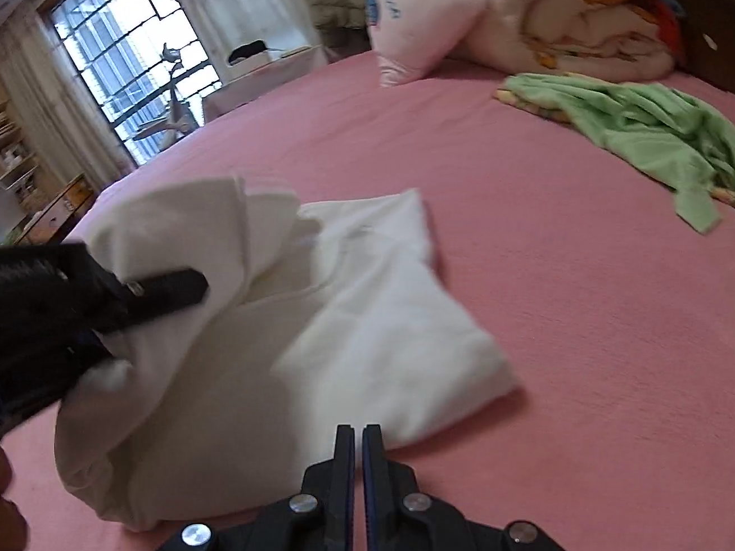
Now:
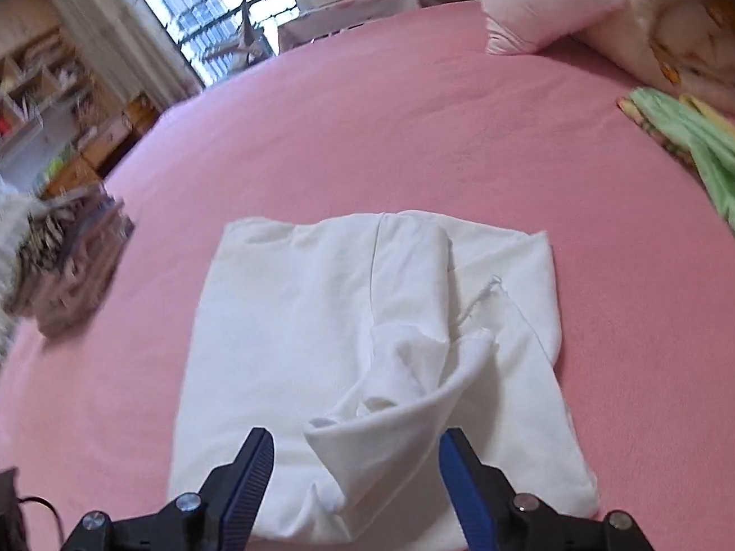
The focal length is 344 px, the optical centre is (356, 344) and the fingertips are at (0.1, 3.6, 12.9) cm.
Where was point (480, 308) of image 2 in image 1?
[353, 246]
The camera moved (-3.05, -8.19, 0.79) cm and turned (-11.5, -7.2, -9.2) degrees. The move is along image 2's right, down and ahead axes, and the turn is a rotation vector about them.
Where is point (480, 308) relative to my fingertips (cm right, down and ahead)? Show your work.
Same point in image 1: (353, 246)
Lens distortion: small
Corrected for the turn = (353, 246) rotated by (11.5, 7.2, 9.2) degrees = (421, 169)
Disparity in y = 169 - 308 = -139 px
Pixels from centre = 169 - 344 = -175 px
Depth = (focal length × move down - pixels from centre × move ahead) / disparity = (344 × (-8.19) - (-175) × 0.79) / (-139) = (-2817.36 - (-138.25)) / (-139) = -2679.11 / (-139) = 19.3 cm
Right of the camera ≈ 7.3 cm
Down from the camera ≈ -2.1 cm
Offset = (right, down, depth) - fingertips = (7.3, -2.1, 19.3) - (0.1, 3.6, 12.9) = (7.2, -5.7, 6.4) cm
Between the fingers? no
